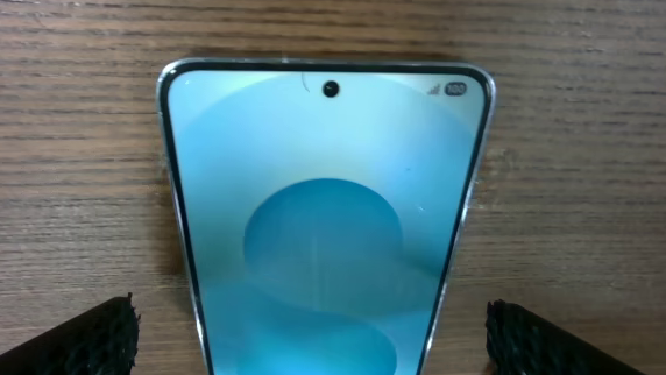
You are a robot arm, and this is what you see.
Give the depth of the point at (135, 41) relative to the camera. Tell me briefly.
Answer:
7.5 cm from the camera.
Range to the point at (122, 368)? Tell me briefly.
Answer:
Somewhere near 8.9 cm.
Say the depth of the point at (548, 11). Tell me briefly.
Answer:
Around 8.3 cm.
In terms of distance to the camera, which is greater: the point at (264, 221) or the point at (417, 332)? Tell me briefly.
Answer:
That would be the point at (417, 332).
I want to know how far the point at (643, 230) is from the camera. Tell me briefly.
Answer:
Roughly 11.8 cm.
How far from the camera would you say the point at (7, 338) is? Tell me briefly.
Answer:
10.8 cm.
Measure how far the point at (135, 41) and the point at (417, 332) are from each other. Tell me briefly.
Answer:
It comes to 10.6 cm.
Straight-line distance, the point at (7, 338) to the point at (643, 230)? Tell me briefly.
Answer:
About 19.5 cm apart.
